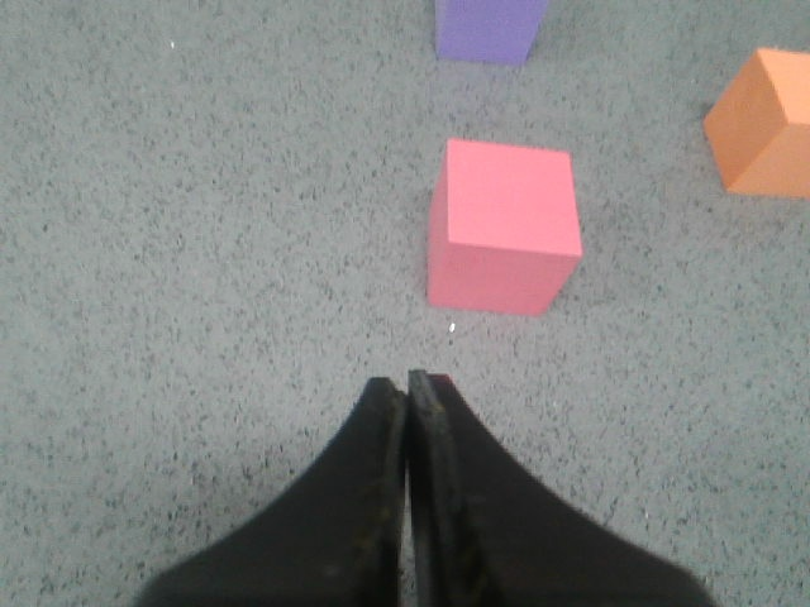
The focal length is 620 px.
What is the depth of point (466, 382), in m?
0.297
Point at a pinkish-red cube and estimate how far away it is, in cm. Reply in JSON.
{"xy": [505, 244], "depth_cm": 26.6}
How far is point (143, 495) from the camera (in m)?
0.254
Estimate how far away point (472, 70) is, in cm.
41.1
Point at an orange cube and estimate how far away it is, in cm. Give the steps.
Location: (762, 123)
Endpoints: (756, 51), (756, 195)
Span in pixels = 195 - 51 = 144 px
Actual span ≈ 8.4 cm
Distance = focal length * actual span / span in pixels = 620 * 8.4 / 144 = 36.2 cm
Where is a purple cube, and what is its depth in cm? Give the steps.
Location: (492, 28)
Endpoints: (436, 32), (537, 32)
Span in pixels = 537 - 436 = 101 px
Actual span ≈ 6.4 cm
Distance = focal length * actual span / span in pixels = 620 * 6.4 / 101 = 39.3 cm
